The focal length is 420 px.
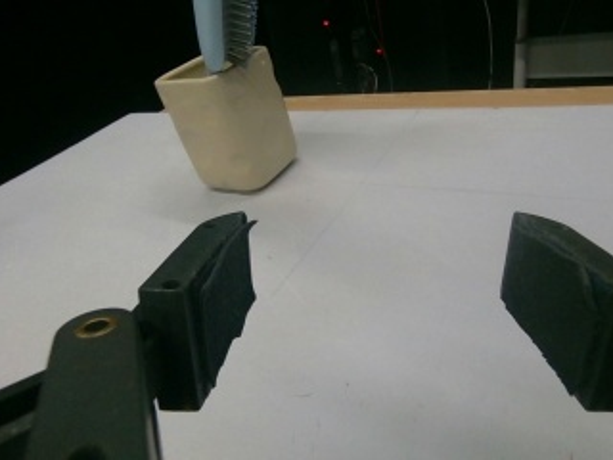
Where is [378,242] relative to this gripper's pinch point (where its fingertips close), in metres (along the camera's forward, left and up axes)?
(0.171, -0.030, -0.002)

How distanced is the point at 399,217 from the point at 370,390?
0.137m

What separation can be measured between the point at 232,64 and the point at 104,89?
1.185 m

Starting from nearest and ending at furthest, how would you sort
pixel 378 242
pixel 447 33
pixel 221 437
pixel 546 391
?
pixel 546 391 → pixel 221 437 → pixel 378 242 → pixel 447 33

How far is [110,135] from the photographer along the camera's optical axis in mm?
662

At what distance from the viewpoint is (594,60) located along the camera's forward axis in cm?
133.5

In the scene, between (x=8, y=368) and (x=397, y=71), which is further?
(x=397, y=71)

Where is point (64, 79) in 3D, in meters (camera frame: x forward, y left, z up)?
(1.230, 0.678, 0.424)

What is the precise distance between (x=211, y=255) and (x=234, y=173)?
0.969ft

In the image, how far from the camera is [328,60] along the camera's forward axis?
6.078 feet

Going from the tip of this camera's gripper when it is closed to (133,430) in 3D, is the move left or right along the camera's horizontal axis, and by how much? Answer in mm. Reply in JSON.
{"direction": "left", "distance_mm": 39}

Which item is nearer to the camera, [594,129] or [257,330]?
[257,330]

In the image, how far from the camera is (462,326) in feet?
0.686

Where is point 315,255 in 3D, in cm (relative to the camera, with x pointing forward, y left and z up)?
(28.9, -0.7, -1.8)

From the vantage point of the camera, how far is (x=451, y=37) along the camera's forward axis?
1.573m

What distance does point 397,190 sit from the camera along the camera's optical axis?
32.5 cm

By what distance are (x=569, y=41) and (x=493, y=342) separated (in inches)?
61.98

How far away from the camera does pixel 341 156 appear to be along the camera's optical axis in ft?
1.311

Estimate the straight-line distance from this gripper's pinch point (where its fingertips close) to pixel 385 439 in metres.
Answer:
0.107

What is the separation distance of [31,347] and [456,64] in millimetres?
1714

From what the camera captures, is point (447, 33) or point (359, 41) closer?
point (447, 33)

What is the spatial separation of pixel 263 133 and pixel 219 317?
0.974ft

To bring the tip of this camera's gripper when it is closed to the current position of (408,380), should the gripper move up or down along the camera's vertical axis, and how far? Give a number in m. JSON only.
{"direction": "down", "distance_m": 0.065}

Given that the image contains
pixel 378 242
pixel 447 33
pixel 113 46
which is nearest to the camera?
pixel 378 242

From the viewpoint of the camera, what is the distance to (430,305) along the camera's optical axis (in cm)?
22.5

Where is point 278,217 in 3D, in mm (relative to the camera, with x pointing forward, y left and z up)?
(342, 22, 10)

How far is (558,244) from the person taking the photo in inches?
3.10
